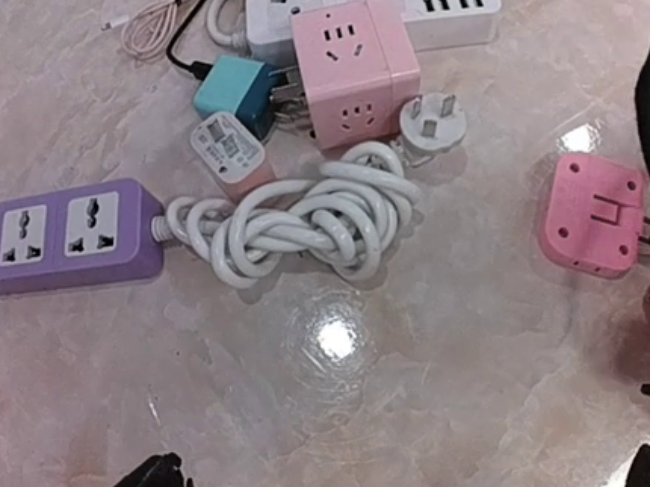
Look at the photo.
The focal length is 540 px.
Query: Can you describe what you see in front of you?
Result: I see power strips, plug adapters, chargers and cables, including a bundled white cord, lying on a glossy, pale marbled surface.
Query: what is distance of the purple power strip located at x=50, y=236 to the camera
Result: ~25.2cm
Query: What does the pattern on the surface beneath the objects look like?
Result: It has a glossy, marble-like pattern in pale pinkish beige tones.
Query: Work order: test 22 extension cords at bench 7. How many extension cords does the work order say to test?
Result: The work order says to test 22 extension cords.
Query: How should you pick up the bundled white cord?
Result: Grip the whole bundle gently, without yanking.
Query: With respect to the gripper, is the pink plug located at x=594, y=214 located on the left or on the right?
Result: right
